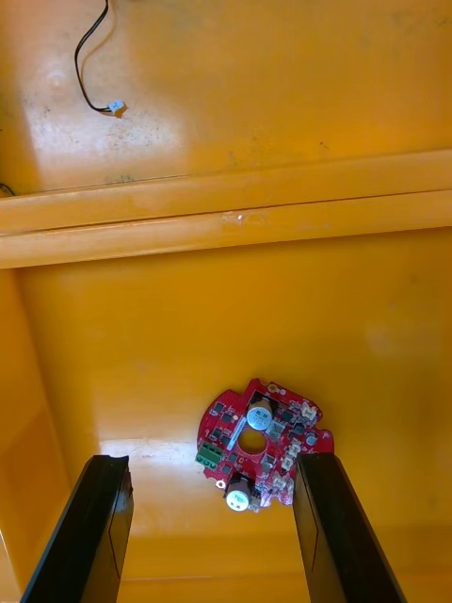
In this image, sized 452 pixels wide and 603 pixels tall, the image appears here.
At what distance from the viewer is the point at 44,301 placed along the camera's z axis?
23.9cm

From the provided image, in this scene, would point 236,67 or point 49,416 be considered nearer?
point 236,67

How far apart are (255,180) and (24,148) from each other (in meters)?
0.15

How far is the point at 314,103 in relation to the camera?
0.20 m

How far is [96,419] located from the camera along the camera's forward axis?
0.854ft

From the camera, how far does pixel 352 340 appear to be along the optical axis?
23.7cm

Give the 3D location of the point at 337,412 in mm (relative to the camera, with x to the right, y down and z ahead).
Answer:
(82, 81, 250)

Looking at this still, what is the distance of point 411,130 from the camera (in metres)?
0.20

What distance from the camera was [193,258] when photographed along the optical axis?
227 mm

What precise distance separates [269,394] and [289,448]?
40 millimetres

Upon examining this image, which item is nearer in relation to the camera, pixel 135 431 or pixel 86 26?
pixel 86 26

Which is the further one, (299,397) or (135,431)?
(135,431)

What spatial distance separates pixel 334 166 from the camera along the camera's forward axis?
0.15 m

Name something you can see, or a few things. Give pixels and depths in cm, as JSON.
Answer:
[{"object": "circuit board", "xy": [261, 441], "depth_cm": 25.2}]

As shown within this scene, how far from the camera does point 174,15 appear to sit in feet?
0.64

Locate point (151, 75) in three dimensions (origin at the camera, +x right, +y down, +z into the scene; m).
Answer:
(-0.036, -0.120, 0.203)

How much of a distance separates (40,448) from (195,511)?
0.12 meters

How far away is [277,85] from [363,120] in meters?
0.05
